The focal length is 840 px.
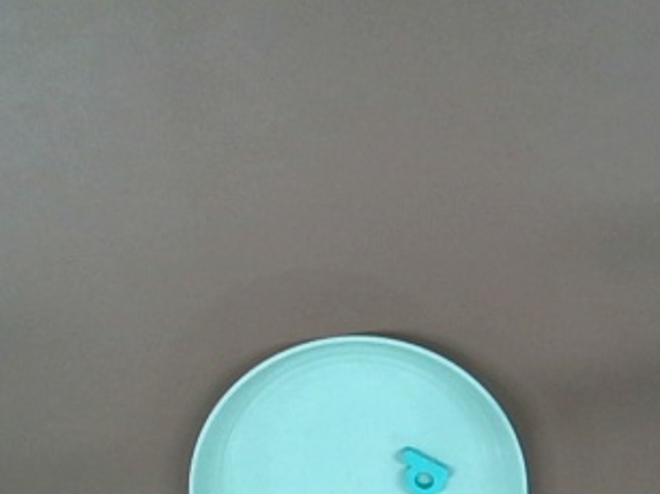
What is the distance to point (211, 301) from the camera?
1.598ft

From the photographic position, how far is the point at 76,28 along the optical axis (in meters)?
0.47

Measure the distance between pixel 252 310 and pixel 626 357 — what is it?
22.0cm

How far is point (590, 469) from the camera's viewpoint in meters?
0.48

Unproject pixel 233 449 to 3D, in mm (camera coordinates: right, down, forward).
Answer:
(-58, 121, 491)

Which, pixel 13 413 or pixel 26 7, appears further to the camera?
pixel 13 413

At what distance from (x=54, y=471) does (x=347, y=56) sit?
303 millimetres

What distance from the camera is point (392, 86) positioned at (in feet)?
1.52

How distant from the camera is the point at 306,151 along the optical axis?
0.47 meters

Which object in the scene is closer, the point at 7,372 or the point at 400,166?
the point at 400,166

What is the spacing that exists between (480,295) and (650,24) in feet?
0.56

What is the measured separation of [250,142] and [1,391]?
214 mm

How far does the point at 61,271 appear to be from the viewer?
0.49 meters

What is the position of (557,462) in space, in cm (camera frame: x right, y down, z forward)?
(13.8, 13.1, 48.6)

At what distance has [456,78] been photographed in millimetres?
459

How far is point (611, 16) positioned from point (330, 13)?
0.488 feet

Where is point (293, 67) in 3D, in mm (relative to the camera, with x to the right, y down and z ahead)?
(-19, -95, 465)

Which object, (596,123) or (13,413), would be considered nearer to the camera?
(596,123)

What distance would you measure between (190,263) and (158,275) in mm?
21

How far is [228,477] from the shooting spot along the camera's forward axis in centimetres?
49.4

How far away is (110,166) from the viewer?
480mm
